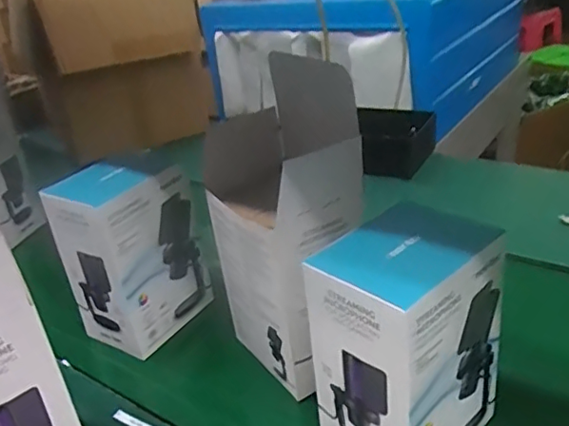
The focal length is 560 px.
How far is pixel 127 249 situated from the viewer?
70.9 centimetres

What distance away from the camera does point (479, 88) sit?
1.93 meters

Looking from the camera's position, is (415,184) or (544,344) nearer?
(544,344)

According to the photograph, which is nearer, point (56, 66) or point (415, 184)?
point (415, 184)

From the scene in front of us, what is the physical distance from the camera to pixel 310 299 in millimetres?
515

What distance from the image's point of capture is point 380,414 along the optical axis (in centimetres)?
50.4

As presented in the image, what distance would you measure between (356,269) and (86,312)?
0.47m

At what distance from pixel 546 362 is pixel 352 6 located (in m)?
1.14

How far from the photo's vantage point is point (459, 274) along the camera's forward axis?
1.524 feet

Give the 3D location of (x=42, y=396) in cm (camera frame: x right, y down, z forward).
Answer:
(-21.0, 15.9, 49.0)

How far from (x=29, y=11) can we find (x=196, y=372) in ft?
3.58

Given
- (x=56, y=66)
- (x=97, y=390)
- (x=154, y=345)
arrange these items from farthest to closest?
(x=56, y=66)
(x=154, y=345)
(x=97, y=390)

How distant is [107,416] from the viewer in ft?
2.21

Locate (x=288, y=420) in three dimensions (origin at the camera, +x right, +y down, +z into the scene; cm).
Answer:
(0.6, 28.3, 76.8)

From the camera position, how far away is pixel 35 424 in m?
0.49

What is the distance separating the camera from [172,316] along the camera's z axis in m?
0.80

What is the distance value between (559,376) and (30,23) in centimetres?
146.4

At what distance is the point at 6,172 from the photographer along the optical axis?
1.06m

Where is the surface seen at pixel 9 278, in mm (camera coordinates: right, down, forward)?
(-216, 51, 442)

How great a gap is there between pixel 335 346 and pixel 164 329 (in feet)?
1.17

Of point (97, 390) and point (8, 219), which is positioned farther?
point (8, 219)

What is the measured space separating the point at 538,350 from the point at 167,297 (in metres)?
0.48

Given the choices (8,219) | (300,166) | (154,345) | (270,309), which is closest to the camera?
(300,166)
